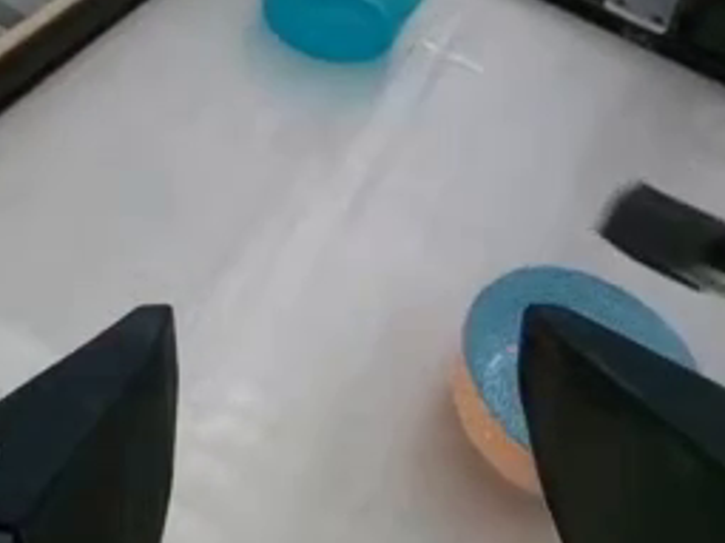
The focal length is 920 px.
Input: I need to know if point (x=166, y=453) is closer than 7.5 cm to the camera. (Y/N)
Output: N.
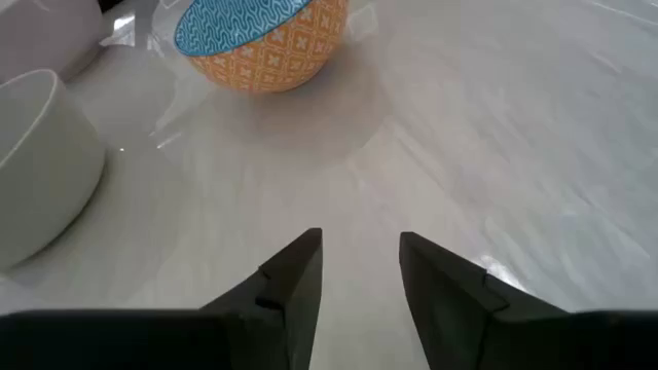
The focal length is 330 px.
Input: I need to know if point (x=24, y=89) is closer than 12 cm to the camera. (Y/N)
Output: N.
